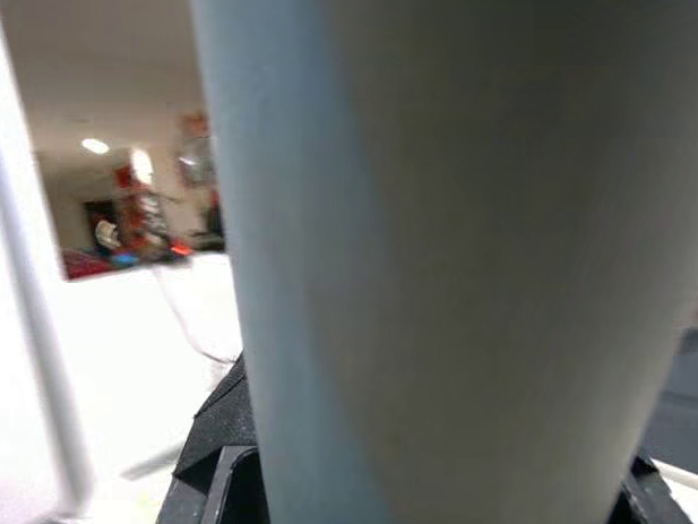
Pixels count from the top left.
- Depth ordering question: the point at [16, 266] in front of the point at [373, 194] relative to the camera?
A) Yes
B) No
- B
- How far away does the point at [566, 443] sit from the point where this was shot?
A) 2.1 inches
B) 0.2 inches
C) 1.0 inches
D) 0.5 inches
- A
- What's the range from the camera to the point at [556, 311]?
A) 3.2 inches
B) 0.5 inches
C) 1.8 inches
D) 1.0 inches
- C
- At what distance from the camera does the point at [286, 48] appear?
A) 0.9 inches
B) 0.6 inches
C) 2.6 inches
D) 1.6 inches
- D
